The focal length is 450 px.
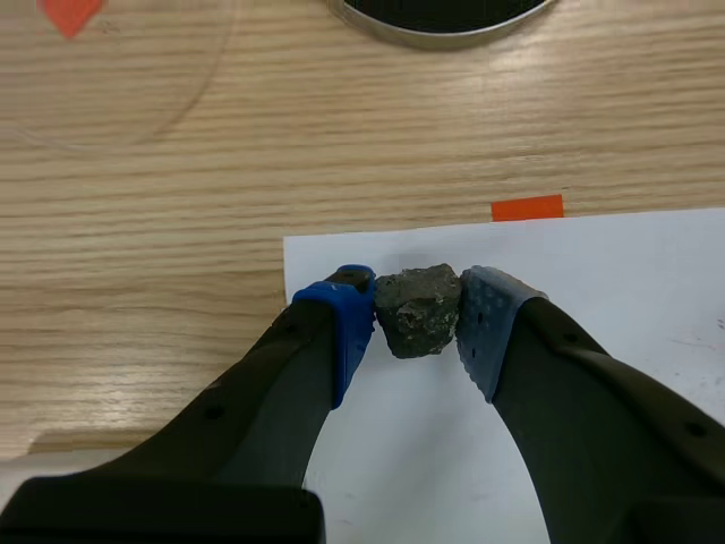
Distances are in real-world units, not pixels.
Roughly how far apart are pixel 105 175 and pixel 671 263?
165mm

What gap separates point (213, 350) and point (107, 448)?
0.050 m

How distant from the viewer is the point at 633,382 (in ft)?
0.256

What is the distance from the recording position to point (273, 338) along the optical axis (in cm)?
10.0

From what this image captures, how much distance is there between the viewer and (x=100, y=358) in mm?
138

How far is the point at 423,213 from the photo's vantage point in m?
0.126

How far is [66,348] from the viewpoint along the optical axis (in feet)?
0.452

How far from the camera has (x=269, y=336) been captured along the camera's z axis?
3.97 inches

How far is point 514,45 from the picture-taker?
0.389ft

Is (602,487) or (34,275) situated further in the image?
(34,275)

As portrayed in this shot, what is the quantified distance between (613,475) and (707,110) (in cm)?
10.3

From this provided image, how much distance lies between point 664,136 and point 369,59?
0.273 ft

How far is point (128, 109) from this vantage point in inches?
4.92

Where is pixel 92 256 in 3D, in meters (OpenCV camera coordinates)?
(-0.082, -0.007, 0.133)

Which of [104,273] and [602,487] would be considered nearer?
[602,487]

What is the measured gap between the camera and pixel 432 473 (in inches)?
5.47

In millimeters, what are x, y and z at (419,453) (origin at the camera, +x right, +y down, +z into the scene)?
(16, 54, 138)

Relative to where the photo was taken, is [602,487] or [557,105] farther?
[557,105]

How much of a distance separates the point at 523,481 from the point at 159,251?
132 millimetres

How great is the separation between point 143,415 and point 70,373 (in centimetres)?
2.6

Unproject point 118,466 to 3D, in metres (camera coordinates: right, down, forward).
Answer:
(-0.036, 0.027, 0.064)
